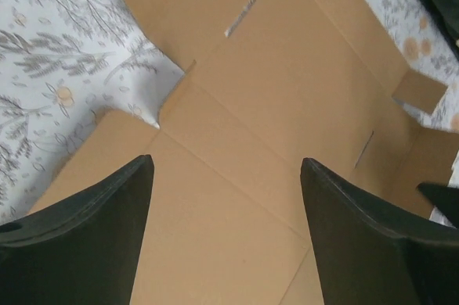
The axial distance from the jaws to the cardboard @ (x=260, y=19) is 9.9 in.
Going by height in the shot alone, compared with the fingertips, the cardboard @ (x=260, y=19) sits higher.
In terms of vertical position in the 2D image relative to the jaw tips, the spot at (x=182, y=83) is further up.
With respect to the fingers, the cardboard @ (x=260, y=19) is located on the right.
